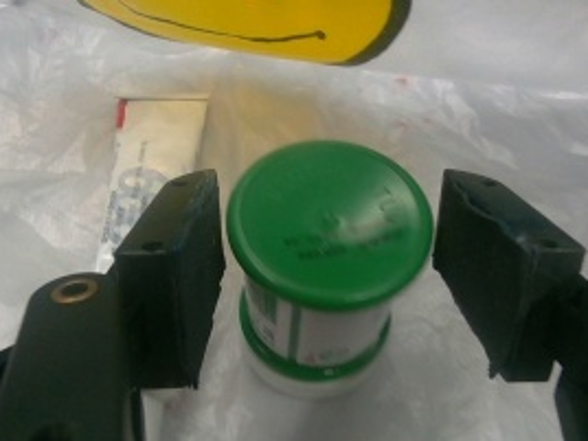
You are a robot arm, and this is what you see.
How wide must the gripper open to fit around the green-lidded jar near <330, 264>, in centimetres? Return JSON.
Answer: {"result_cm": 3.4}
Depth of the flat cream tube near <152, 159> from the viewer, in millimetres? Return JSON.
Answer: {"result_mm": 145}
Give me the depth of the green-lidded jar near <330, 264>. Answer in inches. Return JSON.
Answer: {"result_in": 3.4}
